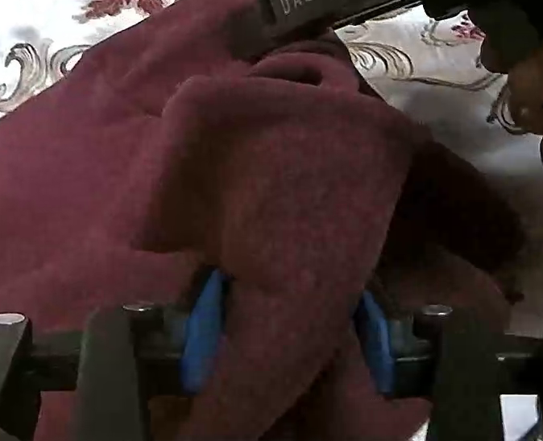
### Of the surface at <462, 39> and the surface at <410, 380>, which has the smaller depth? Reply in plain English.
Between the surface at <410, 380> and the surface at <462, 39>, the nearer to the camera turns out to be the surface at <410, 380>.

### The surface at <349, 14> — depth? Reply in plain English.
The surface at <349, 14> lies at roughly 16.7 centimeters from the camera.

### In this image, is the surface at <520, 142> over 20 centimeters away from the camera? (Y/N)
Y

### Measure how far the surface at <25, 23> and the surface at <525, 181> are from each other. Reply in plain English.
The distance from the surface at <25, 23> to the surface at <525, 181> is 35.6 centimeters.

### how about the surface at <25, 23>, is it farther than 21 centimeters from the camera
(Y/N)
Y

